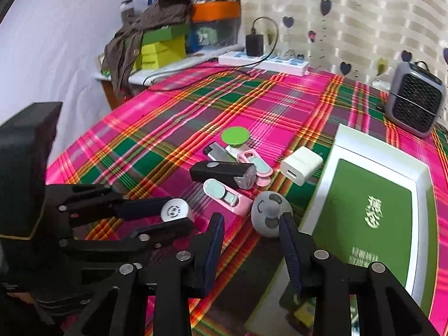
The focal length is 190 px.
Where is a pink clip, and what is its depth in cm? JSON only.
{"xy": [226, 196], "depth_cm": 17.9}
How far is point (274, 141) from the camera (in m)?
0.261
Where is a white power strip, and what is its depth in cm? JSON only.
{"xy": [266, 64], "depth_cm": 45.7}
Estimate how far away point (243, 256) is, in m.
0.158
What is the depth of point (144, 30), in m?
0.467
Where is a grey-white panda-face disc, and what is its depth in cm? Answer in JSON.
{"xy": [271, 214], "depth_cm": 16.4}
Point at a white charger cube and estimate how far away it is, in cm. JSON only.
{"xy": [301, 165], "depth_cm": 20.4}
